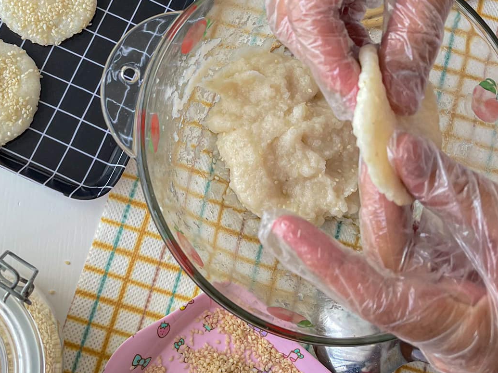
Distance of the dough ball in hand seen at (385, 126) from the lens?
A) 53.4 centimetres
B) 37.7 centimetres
A
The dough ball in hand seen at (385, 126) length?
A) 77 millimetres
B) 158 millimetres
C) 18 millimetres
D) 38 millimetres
A
